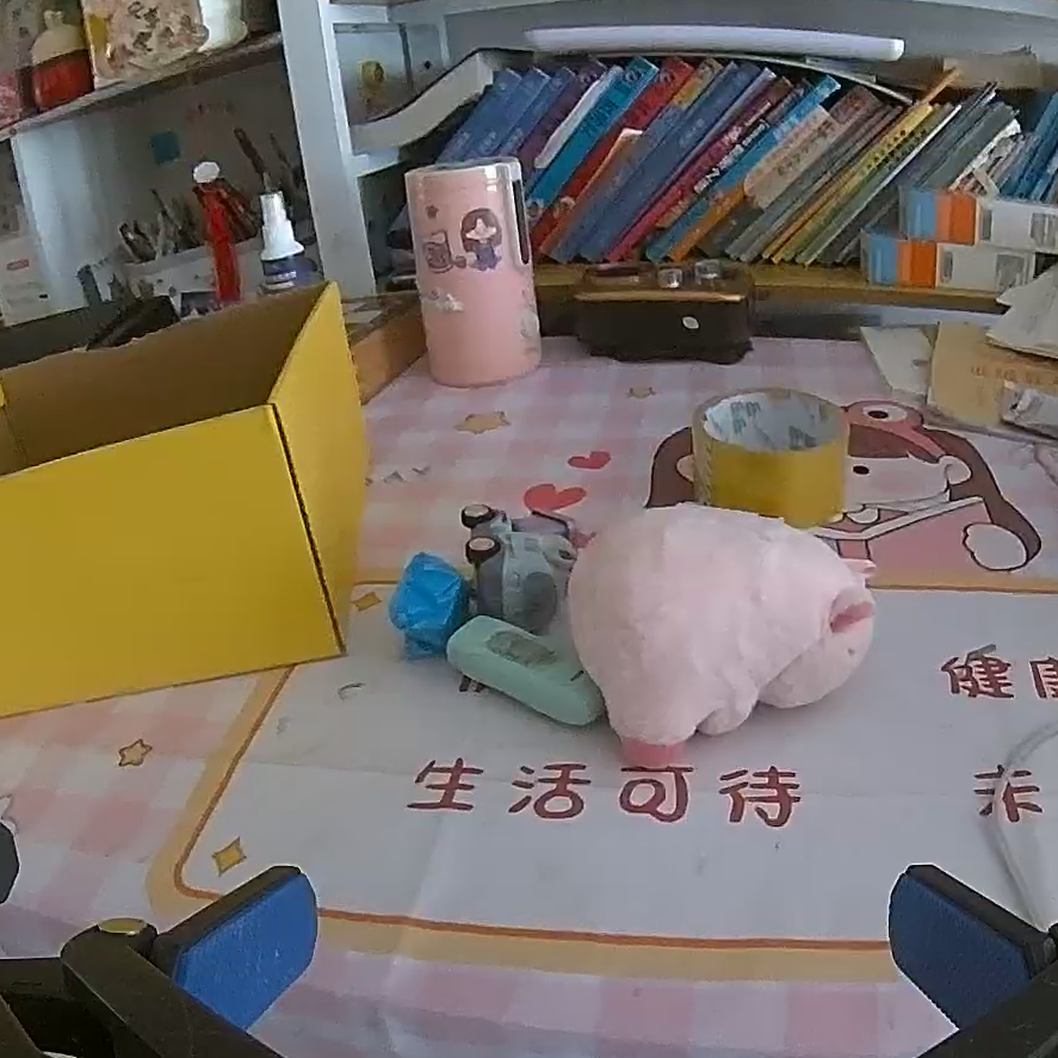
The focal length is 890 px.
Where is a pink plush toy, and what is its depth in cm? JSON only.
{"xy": [700, 614], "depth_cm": 28.5}
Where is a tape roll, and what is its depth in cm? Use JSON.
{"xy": [747, 469], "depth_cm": 42.0}
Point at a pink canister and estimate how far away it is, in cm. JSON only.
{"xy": [468, 210], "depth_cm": 54.8}
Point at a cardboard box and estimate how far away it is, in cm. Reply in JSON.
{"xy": [137, 517], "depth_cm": 31.7}
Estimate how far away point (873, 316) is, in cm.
68.5
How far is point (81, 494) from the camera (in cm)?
30.5
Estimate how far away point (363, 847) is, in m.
0.29
